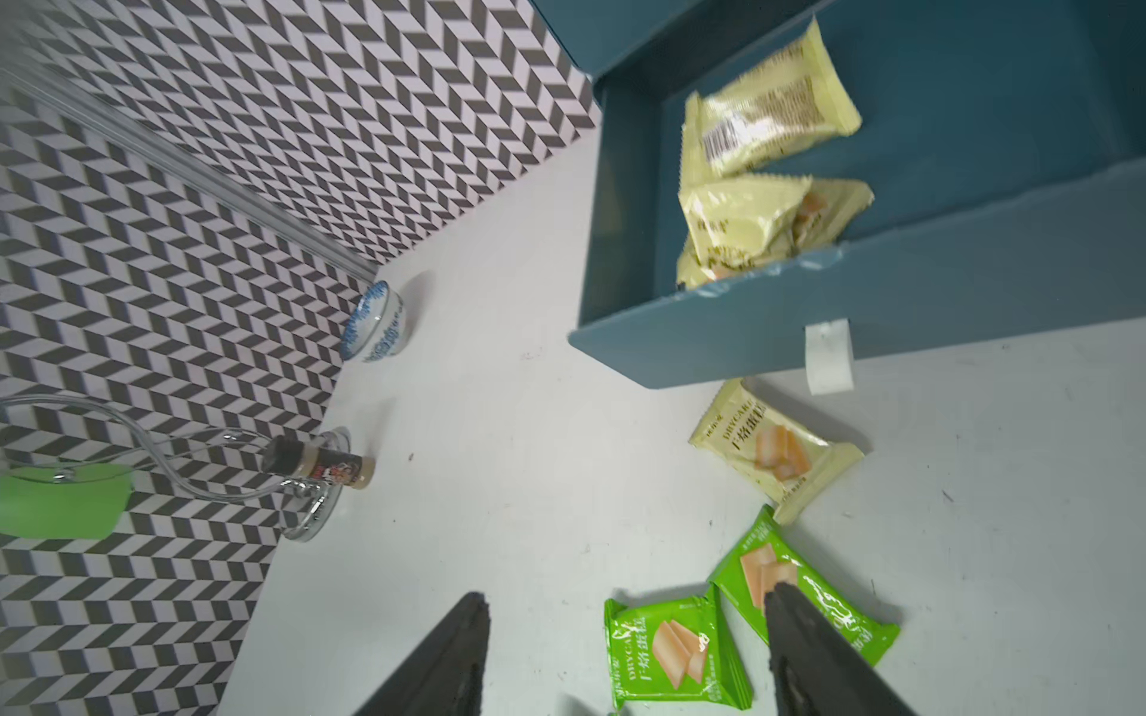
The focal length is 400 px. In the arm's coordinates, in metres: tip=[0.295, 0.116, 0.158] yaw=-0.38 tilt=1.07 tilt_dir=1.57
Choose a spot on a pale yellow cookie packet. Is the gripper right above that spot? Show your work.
Pale yellow cookie packet: pixel (773, 451)
Spot straight below the gripper: (773, 604)
Gap right in the image ≈ 0.016 m
Gap up in the image ≈ 0.071 m
Image right, in the arm's axes = (cos(yaw), sin(yaw)) = (cos(-0.38), sin(-0.38)) = (0.929, -0.371)
Image up, in the arm's axes = (-sin(yaw), cos(yaw)) = (0.371, 0.929)
Move = gap right * image right + gap up * image up = 0.016 * (0.929, -0.371) + 0.071 * (0.371, 0.929) = (0.041, 0.060) m
New position = tip + move = (0.295, 0.116) + (0.041, 0.060) = (0.336, 0.176) m
Length of the move = sqrt(0.041^2 + 0.060^2) = 0.073 m
Lined up (within 0.02 m)? 0.073 >= 0.02, so no
